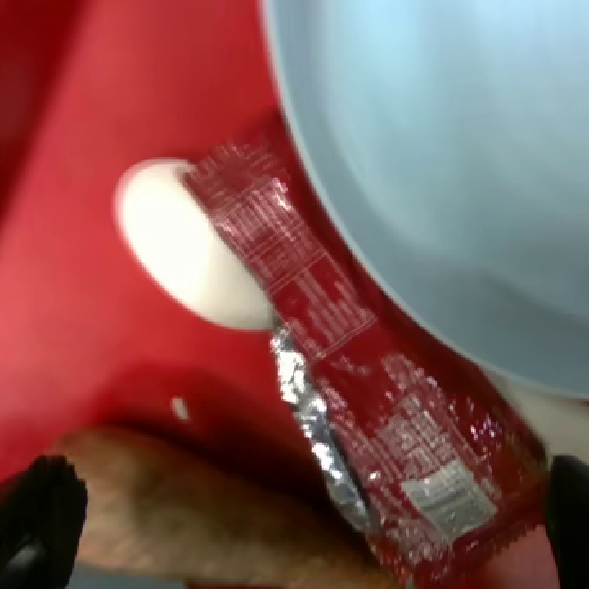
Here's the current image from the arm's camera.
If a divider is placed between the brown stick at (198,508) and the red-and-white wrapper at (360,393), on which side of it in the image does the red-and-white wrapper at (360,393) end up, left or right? Right
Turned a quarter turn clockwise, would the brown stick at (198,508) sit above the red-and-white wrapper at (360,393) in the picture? Yes
